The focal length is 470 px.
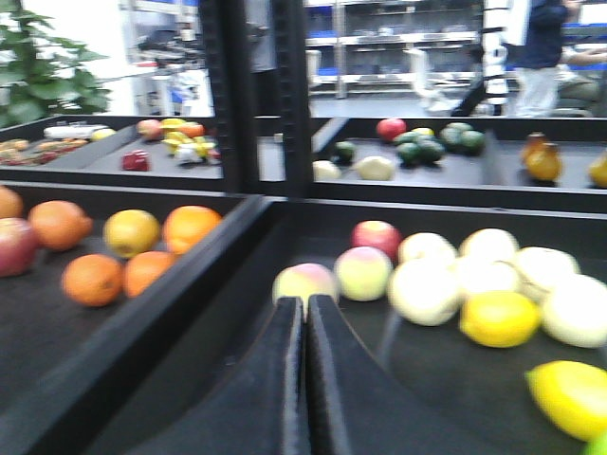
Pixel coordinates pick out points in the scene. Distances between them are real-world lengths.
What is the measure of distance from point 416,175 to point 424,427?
115.6 cm

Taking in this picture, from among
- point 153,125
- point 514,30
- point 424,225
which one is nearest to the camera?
point 424,225

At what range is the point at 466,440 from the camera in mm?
62

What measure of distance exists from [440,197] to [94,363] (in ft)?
2.154

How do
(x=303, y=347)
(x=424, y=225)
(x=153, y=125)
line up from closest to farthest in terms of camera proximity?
(x=303, y=347), (x=424, y=225), (x=153, y=125)

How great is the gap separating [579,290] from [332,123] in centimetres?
104.4

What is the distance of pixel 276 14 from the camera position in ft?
2.540

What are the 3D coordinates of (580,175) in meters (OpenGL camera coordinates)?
(0.664, 0.090, -1.123)

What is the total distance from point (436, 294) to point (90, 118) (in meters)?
1.696

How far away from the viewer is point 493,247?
66.4cm

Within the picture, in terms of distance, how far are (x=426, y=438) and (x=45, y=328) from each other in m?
0.682

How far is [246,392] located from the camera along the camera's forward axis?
0.074m

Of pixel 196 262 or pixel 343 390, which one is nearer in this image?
pixel 343 390

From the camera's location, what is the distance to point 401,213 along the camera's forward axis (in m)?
0.808

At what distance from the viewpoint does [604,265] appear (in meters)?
0.727

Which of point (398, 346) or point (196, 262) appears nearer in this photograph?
point (398, 346)

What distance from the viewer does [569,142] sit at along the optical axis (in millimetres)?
1404

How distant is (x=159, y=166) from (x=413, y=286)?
3.271 ft

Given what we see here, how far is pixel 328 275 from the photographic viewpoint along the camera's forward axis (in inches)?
24.68

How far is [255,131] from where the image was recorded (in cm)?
93.5

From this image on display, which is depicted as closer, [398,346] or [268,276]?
[398,346]

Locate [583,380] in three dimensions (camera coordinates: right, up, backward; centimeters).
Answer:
(25.4, -15.0, -42.5)

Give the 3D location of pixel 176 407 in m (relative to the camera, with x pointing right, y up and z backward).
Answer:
(-0.132, -0.205, -0.500)
